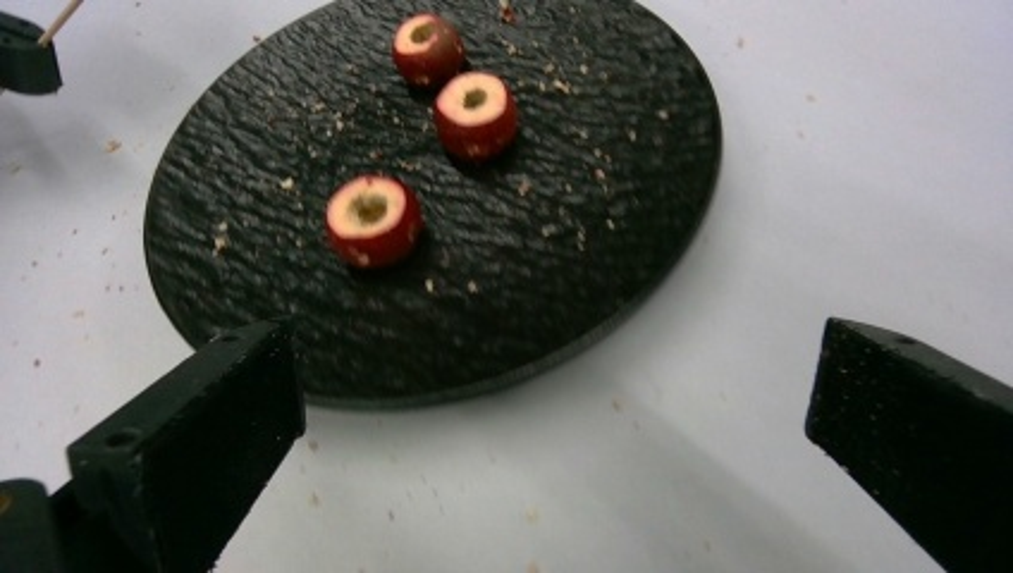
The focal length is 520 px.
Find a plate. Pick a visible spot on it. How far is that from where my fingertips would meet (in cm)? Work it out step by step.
Where the fingertips would meet: pixel (546, 316), depth ≈ 11.2 cm
Plate: pixel (598, 225), depth ≈ 16.8 cm
Forward = object depth - fingertip depth = 16.8 - 11.2 = 5.6 cm
Right of the fingertips ≈ 2.1 cm
Down from the fingertips ≈ -2.6 cm
Straight-line distance = √(forward² + right² + down²) = √(5.6² + 2.1² + (-2.6)²) = 6.5 cm
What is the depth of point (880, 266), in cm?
16.2
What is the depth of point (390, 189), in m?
0.169
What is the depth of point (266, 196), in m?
0.200
